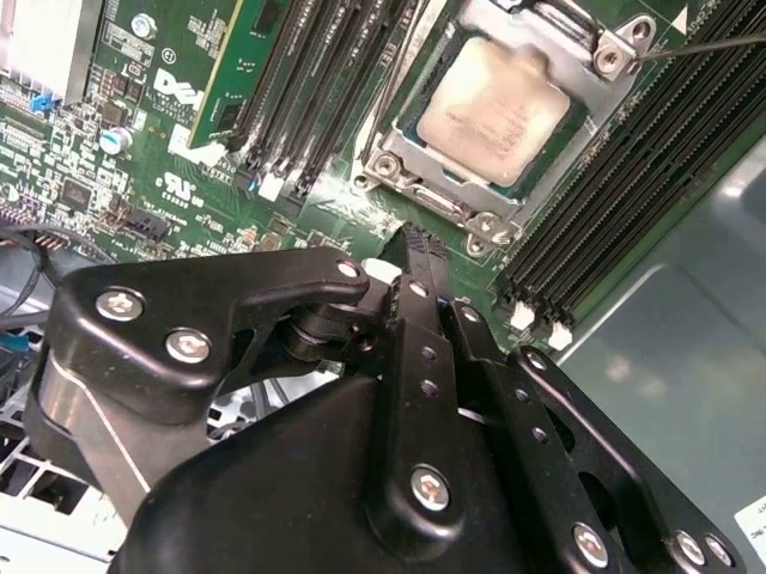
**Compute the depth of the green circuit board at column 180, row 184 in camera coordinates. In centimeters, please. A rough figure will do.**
19 centimeters.

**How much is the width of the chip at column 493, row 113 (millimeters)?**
43 millimeters.

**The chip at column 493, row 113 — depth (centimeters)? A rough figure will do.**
17 centimeters.

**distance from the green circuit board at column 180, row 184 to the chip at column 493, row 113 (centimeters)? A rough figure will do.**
13 centimeters.

